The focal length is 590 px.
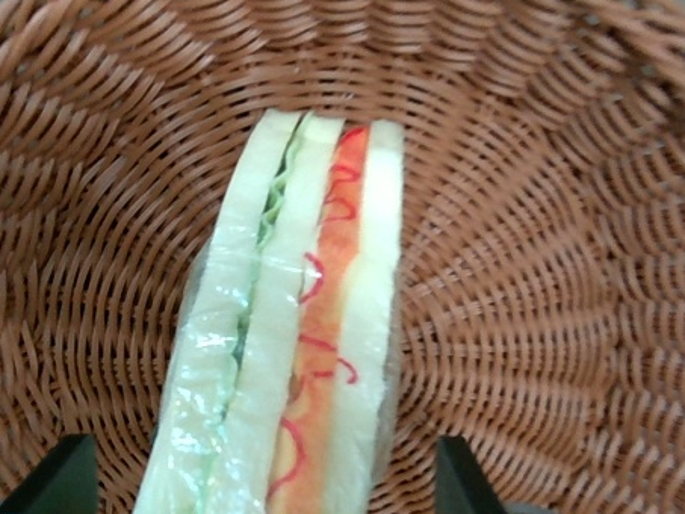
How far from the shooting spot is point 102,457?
220 millimetres

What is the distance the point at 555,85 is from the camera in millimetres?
195

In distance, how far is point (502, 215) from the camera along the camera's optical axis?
0.708 ft

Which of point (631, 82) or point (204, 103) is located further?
point (204, 103)

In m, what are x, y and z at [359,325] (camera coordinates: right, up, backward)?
(0.004, -0.017, -0.148)

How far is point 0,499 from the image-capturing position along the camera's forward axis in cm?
19.9

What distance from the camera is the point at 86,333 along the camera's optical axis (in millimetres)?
213

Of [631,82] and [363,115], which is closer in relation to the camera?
[631,82]

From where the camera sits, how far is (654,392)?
0.716 ft

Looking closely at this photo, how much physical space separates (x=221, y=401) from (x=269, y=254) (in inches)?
1.64

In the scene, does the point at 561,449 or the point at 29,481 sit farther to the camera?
the point at 561,449

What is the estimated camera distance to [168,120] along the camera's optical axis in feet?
0.671

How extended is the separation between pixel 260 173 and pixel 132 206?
0.062 m

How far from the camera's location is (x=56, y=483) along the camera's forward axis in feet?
0.405

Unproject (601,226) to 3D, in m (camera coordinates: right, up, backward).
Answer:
(0.095, 0.012, -0.221)

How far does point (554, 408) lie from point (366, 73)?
0.146 meters

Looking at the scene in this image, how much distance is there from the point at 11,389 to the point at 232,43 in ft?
0.480

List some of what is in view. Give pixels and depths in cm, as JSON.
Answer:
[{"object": "sandwich", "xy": [288, 386], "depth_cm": 13.5}]
